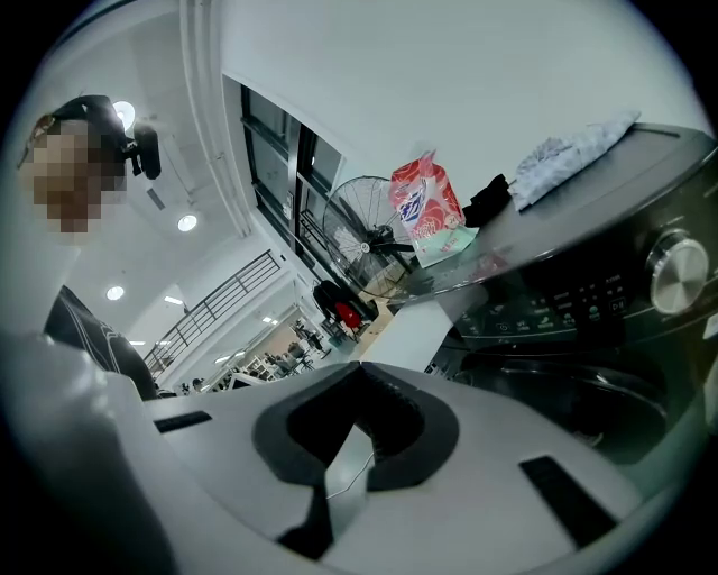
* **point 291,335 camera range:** 5009 millimetres
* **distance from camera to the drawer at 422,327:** 310 millimetres
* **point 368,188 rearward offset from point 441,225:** 553 millimetres
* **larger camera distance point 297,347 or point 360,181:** Point 297,347
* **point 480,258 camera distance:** 219 millimetres
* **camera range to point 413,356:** 267 millimetres
